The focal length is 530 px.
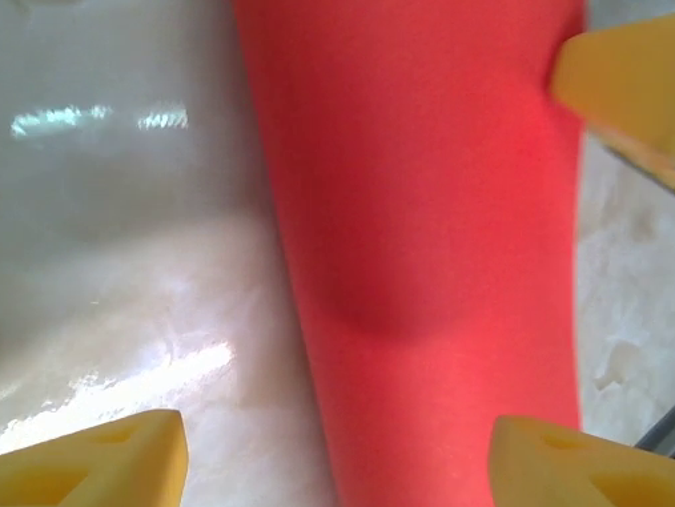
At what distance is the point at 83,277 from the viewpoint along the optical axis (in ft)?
0.37

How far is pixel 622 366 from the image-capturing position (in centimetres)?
29.6

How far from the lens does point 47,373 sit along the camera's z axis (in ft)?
0.37

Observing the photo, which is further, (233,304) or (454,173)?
(233,304)

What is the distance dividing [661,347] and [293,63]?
323 millimetres

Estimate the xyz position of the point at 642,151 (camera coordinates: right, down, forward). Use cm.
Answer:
(6.6, -2.2, 11.2)

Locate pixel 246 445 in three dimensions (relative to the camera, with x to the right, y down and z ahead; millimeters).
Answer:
(-26, 55, 149)

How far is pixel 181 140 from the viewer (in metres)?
0.12

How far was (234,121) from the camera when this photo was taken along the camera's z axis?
126 mm

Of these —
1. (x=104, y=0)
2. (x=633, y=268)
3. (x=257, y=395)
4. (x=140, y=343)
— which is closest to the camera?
(x=104, y=0)

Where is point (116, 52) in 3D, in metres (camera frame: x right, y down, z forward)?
(-0.046, -0.042, 0.107)

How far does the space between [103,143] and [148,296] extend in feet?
0.12

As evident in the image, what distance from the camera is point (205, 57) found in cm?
11.9

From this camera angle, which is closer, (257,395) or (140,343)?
(140,343)

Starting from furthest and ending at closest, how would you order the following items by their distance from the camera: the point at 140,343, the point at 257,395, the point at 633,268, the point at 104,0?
1. the point at 633,268
2. the point at 257,395
3. the point at 140,343
4. the point at 104,0

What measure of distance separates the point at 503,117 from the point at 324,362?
0.238ft

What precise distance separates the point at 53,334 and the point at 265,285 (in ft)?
0.17

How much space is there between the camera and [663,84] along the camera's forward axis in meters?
0.10

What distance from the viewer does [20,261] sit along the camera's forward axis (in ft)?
0.34

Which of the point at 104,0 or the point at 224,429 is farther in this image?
the point at 224,429

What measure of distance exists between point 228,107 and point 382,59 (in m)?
0.04

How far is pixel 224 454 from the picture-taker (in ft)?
0.48

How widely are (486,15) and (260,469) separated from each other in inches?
5.24
